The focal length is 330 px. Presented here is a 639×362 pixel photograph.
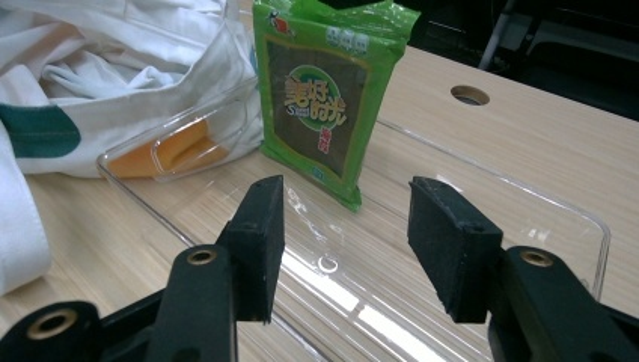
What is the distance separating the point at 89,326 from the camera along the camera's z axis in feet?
0.178

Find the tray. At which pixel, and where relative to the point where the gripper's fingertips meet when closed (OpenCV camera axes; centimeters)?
(528, 219), offset (17.1, 2.7, 16.7)

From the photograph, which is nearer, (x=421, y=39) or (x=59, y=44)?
(x=59, y=44)

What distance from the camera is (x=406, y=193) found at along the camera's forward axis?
11.54 inches

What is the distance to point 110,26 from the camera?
0.367m

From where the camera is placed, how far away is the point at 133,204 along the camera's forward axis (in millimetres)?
269

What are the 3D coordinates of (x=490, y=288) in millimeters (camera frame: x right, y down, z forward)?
(38, 24, 73)

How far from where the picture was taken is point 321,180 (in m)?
0.274

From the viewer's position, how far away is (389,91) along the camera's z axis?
41.7 cm

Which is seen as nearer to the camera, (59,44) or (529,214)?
(529,214)

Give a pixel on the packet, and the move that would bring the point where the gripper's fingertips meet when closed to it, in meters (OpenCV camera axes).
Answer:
(332, 97), offset (0.000, -0.064, 0.113)

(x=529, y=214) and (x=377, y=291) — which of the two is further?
(x=529, y=214)

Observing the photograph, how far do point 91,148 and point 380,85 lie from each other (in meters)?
0.207

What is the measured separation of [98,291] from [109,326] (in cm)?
19.6

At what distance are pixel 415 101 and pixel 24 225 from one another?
1.250 ft

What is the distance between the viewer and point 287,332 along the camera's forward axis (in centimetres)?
20.4

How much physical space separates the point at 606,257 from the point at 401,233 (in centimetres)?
16.2

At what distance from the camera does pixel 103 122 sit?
220 millimetres

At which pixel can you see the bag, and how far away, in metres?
(38, 130), 0.220 metres

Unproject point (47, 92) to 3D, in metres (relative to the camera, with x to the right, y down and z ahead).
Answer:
(-0.299, -0.097, 0.358)
